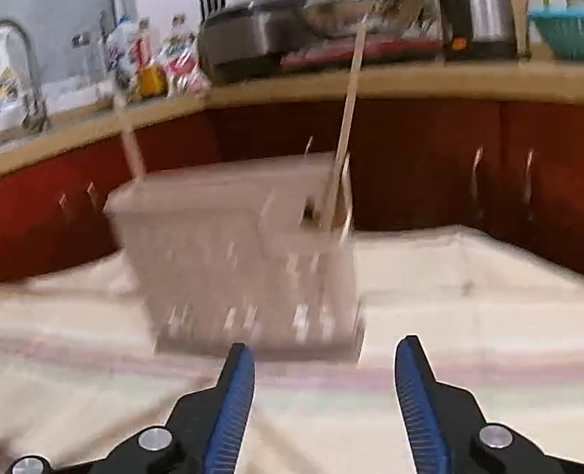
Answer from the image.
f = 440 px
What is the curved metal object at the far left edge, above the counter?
It looks like a kitchen tap.
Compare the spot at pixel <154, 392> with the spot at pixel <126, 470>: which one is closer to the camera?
the spot at pixel <126, 470>
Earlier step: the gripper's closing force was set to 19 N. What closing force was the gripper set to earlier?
The closing force was set to 19 N.
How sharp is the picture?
Blurry, with visible motion blur.
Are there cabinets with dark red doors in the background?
Yes, dark red cabinet doors run beneath the countertop.
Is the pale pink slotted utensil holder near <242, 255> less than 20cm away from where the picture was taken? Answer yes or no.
no
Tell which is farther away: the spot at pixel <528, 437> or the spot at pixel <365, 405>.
the spot at pixel <365, 405>
